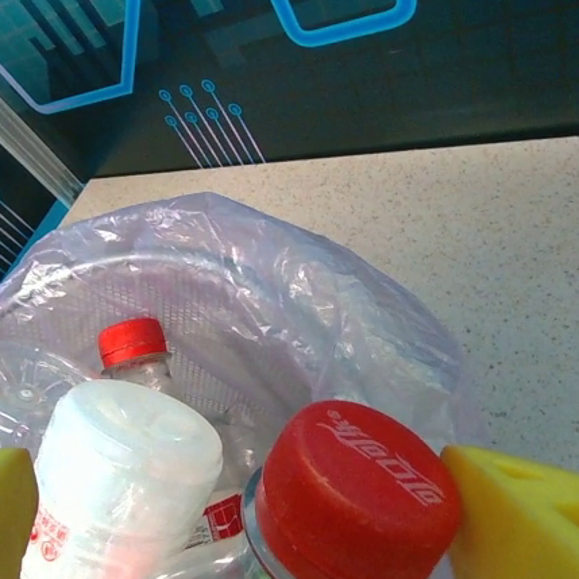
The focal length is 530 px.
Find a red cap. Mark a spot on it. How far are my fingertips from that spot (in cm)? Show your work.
Where the fingertips would meet: at (233, 474), depth ≈ 9.3 cm
Red cap: at (356, 505), depth ≈ 8.3 cm
Forward = object depth - fingertip depth = 8.3 - 9.3 = -1.0 cm
Right of the fingertips ≈ 1.9 cm
Down from the fingertips ≈ 0.1 cm
Straight-line distance = sqrt(forward^2 + right^2 + down^2) = sqrt((-1.0)^2 + 1.9^2 + 0.1^2) = 2.1 cm
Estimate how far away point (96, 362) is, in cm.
25.5
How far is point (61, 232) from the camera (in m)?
0.224
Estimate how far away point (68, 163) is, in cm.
92.5
